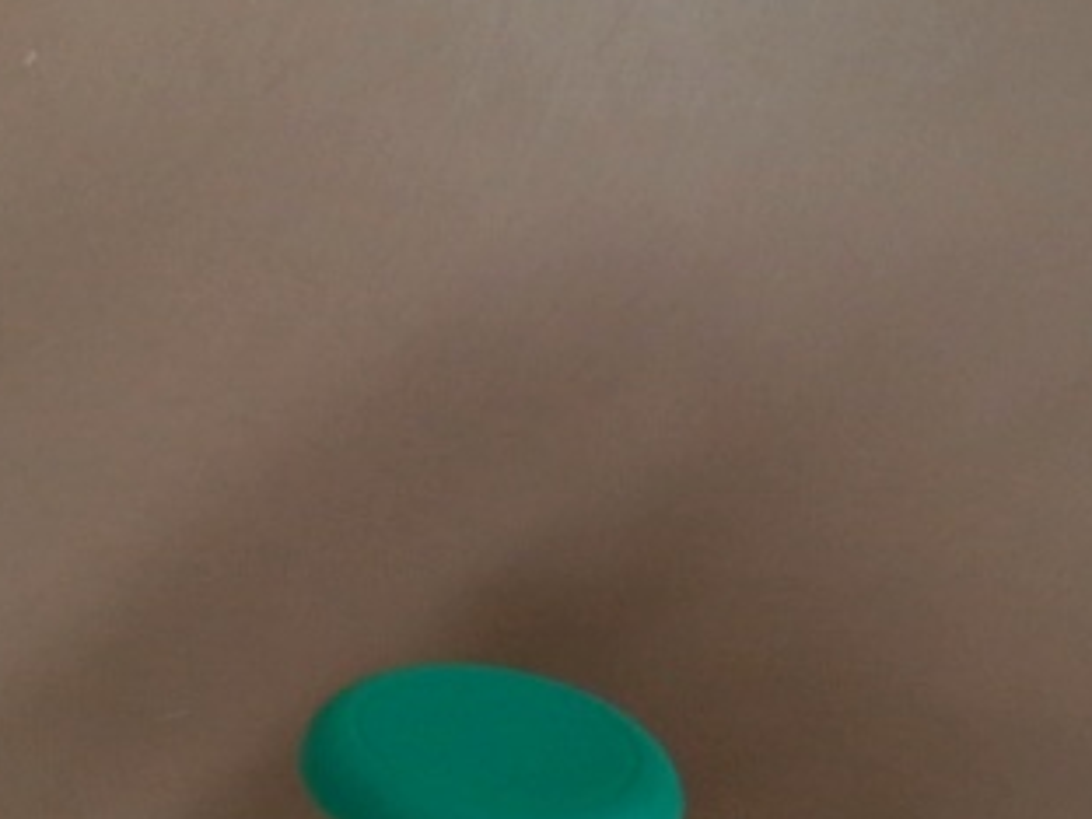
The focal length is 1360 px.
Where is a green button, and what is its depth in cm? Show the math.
Location: (495, 778)
Opposite edges: (304, 743), (680, 811)
Apparent size = √((680 - 304)² + (811 - 743)²) = 382 px
Real size ≈ 3.8 cm
Depth = focal length × real size / apparent size = 1360 × 3.8 / 382 = 13.5 cm
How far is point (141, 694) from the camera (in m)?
0.362
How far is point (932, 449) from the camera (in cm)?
33.2
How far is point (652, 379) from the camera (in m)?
0.331
